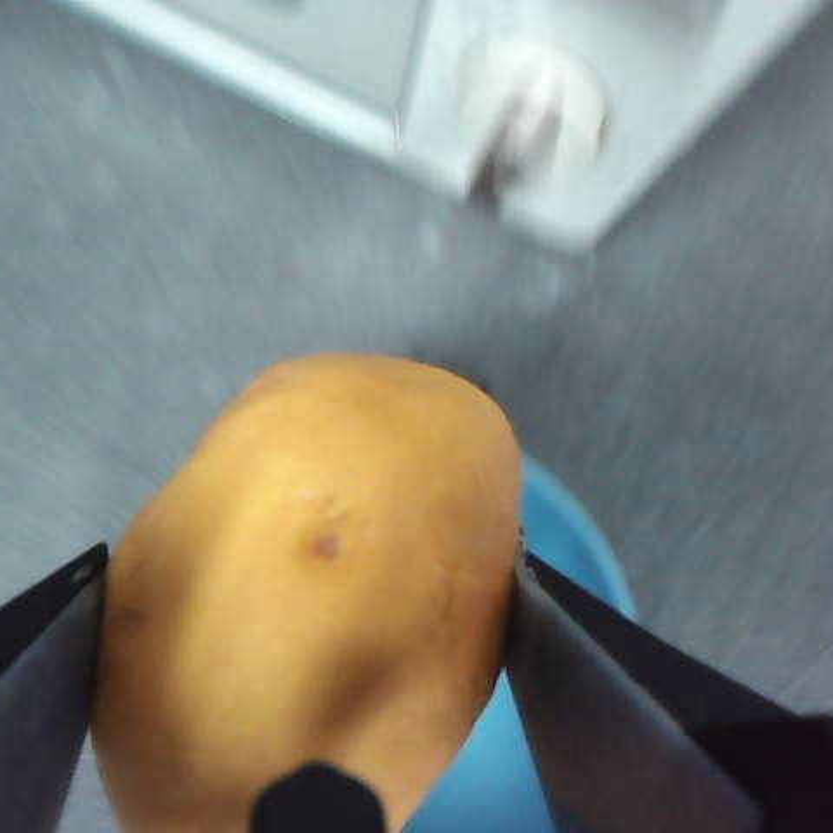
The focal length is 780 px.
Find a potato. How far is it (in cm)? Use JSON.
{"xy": [309, 589], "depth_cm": 9.0}
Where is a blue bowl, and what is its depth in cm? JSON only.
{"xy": [490, 790], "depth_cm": 20.7}
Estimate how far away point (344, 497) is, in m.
0.095
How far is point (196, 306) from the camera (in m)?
0.261
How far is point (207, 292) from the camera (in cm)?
26.2
